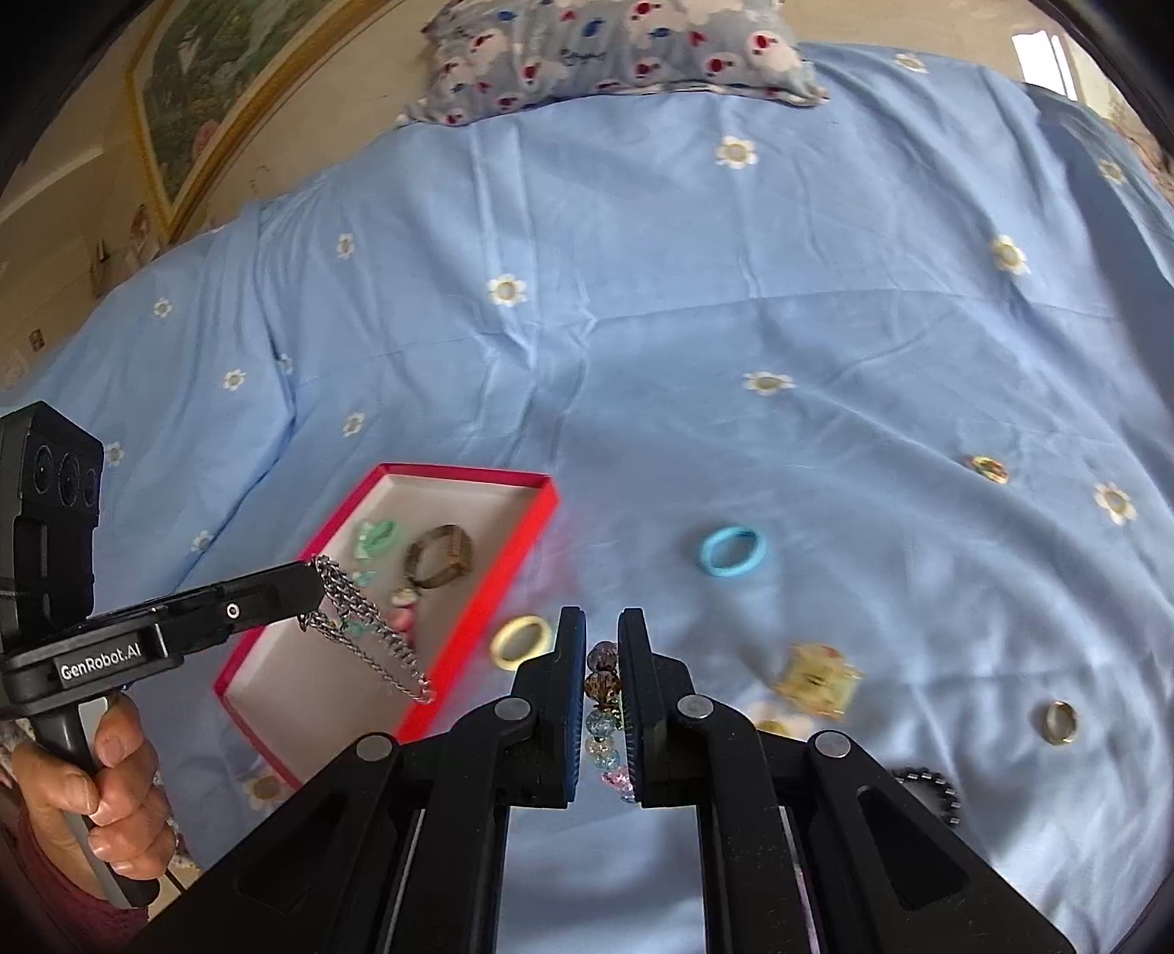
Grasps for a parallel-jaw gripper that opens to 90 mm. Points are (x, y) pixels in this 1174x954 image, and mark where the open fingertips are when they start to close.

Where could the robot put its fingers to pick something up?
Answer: [[396, 567], [486, 549]]

